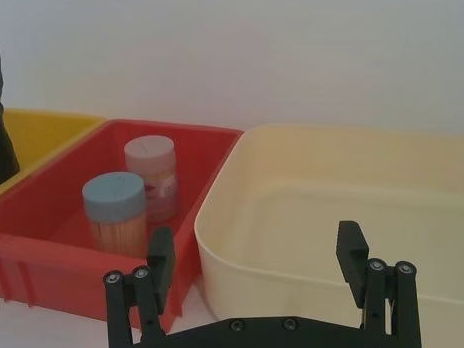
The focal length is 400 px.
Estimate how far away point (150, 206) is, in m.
0.396
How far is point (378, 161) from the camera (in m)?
0.464
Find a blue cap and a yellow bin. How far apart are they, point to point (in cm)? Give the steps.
Blue cap: at (113, 196), depth ~ 31.2 cm
Yellow bin: at (40, 134), depth ~ 52.3 cm
Difference across the image ~ 17.4 cm
Depth difference = 52.3 - 31.2 = 21.1 cm
Straight-line distance = sqrt(difference across the image**2 + depth difference**2) = sqrt(17.4**2 + 21.1**2) = 27.3 cm
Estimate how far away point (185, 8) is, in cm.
49.9
